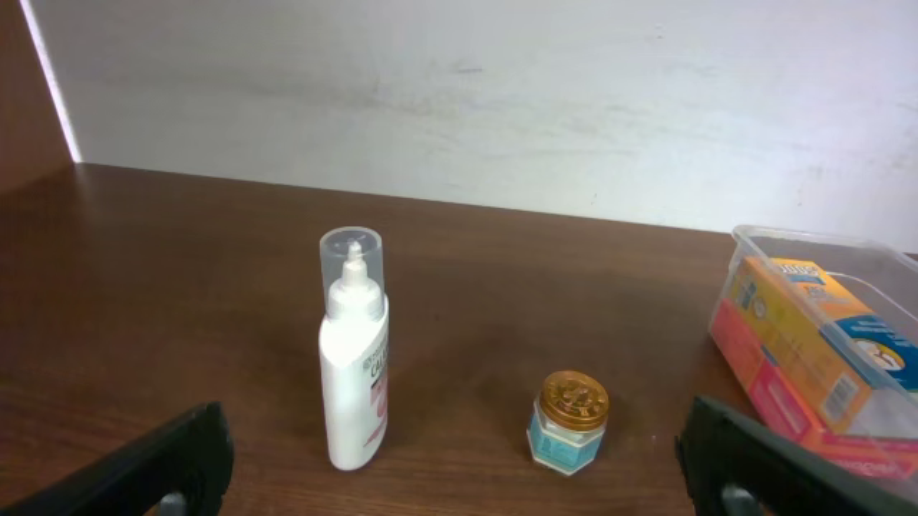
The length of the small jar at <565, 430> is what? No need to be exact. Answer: 61 millimeters
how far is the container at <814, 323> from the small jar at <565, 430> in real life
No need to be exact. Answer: 183 millimeters
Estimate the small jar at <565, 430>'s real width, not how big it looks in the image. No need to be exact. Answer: 41 millimeters
